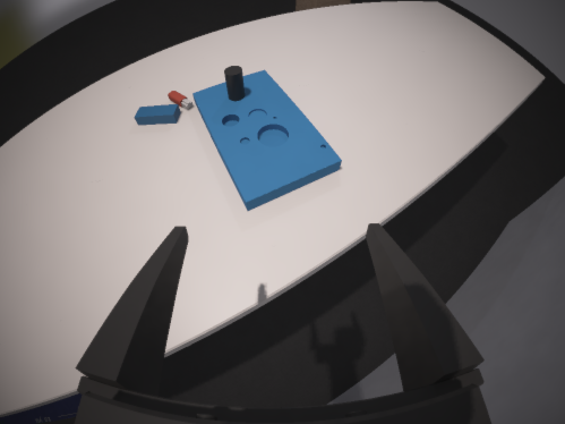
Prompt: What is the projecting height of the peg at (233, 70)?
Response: around 4.5 centimeters

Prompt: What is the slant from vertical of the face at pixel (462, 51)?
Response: around 90 deg

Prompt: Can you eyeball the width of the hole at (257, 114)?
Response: around 2.5 centimeters

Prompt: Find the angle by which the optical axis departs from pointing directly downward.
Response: around 27 deg

